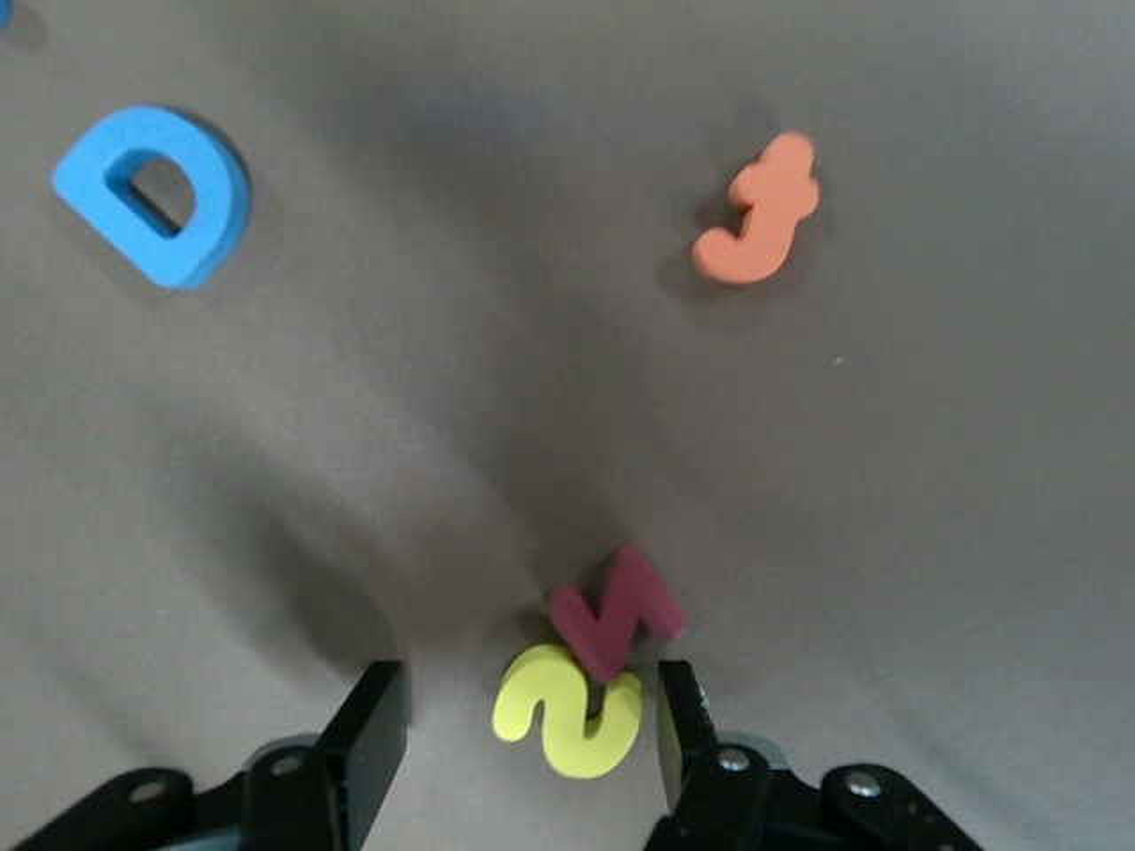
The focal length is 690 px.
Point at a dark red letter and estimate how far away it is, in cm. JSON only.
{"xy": [616, 612], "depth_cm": 14.8}
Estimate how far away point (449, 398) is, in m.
0.15
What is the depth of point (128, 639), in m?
0.15
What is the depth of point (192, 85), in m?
0.14
